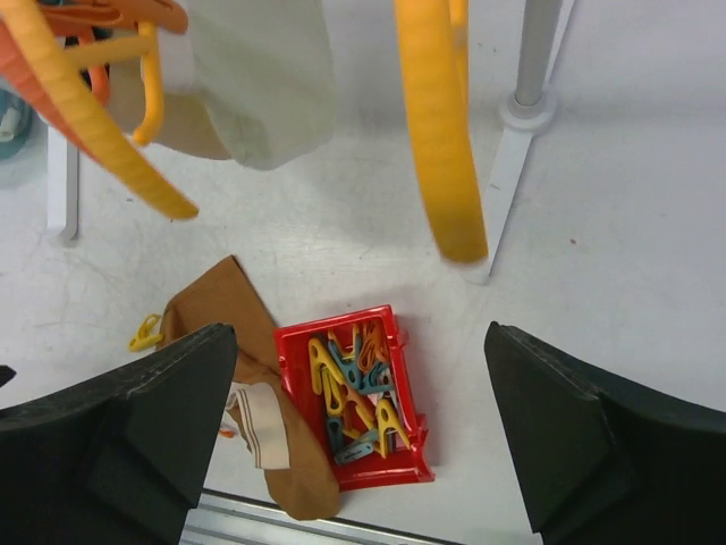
Distance of the point at x=245, y=402 from the lens, in cm? Tell me briefly.
About 40.7 cm.

Estimate depth: the point at x=618, y=303. Use cm. Tell me briefly.
Close to 43.8 cm.

Range to the point at x=597, y=228, in cm? Tell me briefly.
Estimated at 44.7 cm.

